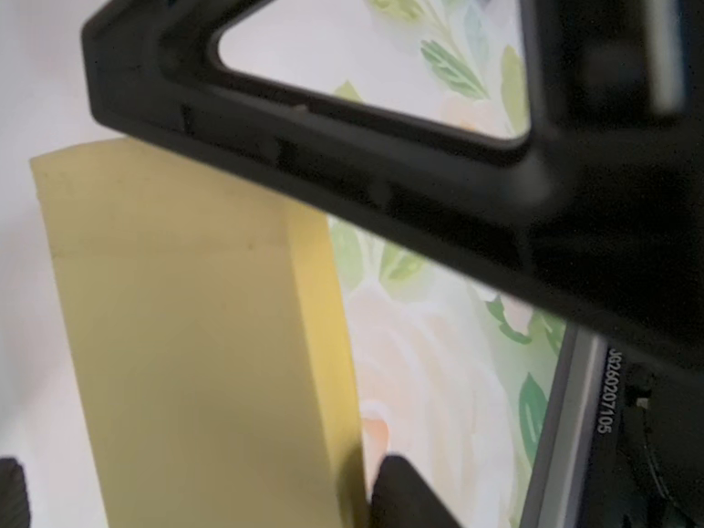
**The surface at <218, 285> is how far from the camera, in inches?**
The surface at <218, 285> sits about 3.8 inches away.

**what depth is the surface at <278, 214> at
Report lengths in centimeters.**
8.8 centimeters from the camera.

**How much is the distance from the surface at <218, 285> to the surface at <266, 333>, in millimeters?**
It's about 10 millimeters.

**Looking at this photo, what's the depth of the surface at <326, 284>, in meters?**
Depth: 0.099 meters.

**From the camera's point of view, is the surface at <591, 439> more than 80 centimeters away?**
no

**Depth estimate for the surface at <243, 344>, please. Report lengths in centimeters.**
9.8 centimeters or so.

